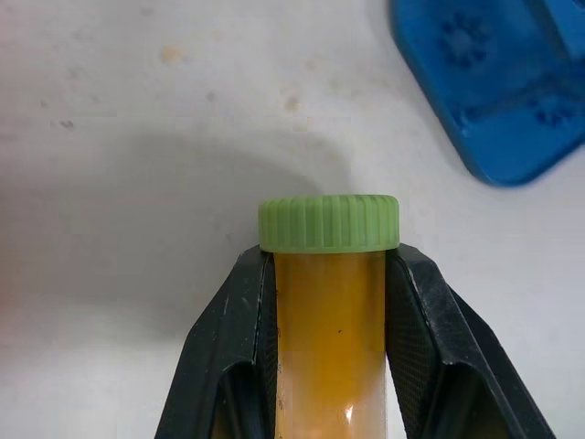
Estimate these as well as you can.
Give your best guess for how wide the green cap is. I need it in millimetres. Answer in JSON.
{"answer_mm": 13}
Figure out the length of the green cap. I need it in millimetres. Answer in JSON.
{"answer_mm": 34}
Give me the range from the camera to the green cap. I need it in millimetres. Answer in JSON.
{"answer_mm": 79}
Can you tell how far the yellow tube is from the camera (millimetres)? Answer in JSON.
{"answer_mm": 83}
